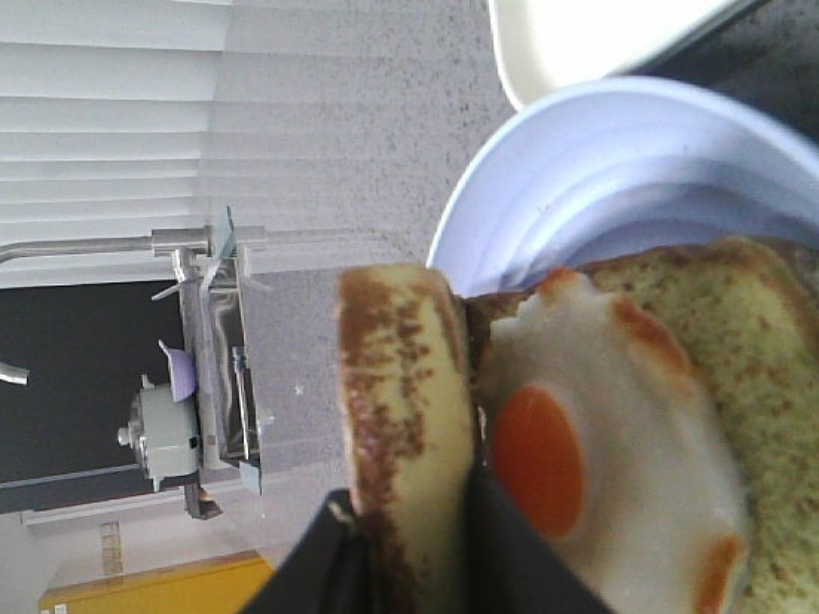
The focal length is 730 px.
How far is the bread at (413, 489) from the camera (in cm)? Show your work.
True size ~ 1.6 cm
Opposite edges: (352, 495), (466, 484)
Size in the image = sqrt((466 - 352)**2 + (495 - 484)**2) = 115 px
Distance = focal length * true size / size in the image = 730 * 1.6 / 115 = 10.2 cm
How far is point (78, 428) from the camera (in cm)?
197.6
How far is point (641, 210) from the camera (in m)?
0.201
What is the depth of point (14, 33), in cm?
81.2
